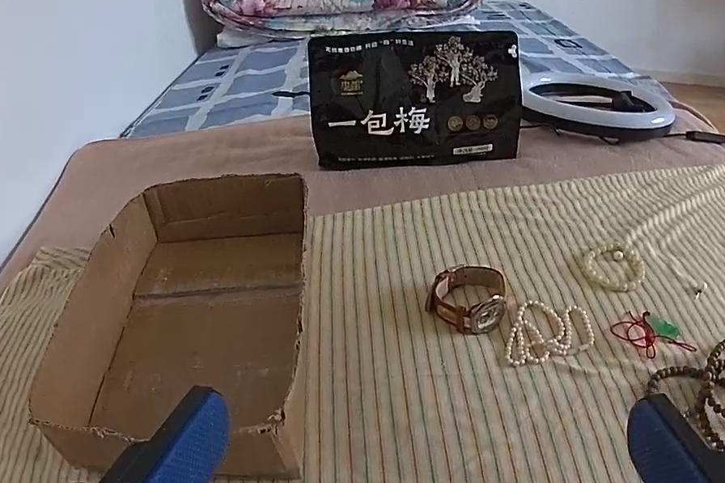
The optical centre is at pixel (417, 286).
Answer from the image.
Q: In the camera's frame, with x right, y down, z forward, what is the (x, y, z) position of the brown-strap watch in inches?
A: [1.5, 1.8, 13.9]
